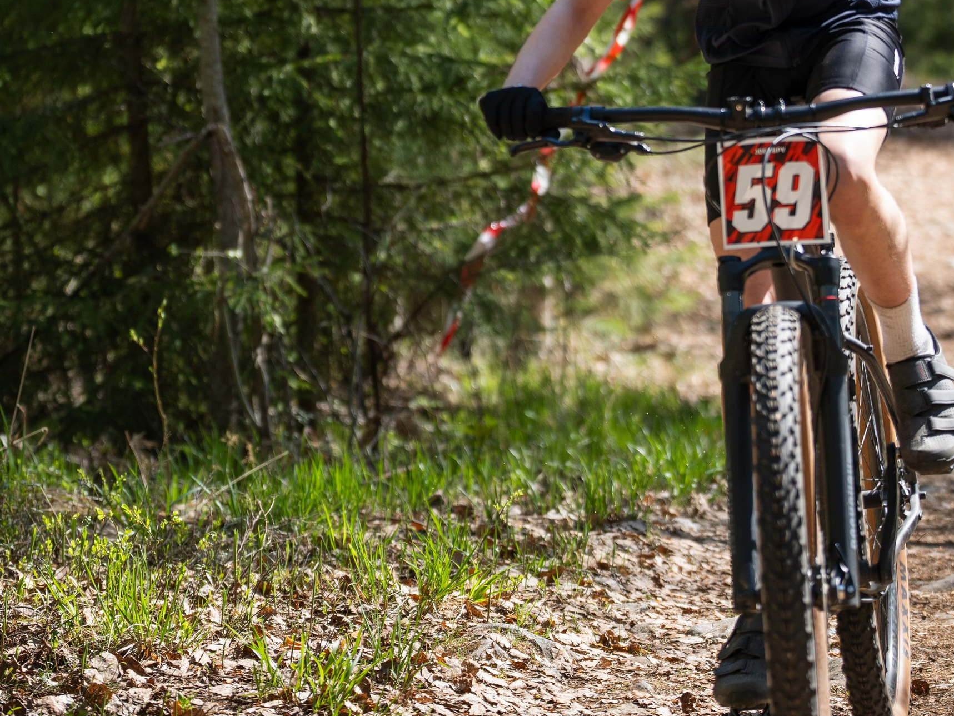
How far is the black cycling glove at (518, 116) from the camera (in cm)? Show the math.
Edge pixels: (480, 110), (548, 110)
Real size ≈ 9.1 cm
Apparent size = 548 - 480 = 68 px
Focal length ≈ 5030 px
Distance = focal length · real size / apparent size = 5030 · 9.1 / 68 = 673.1 cm
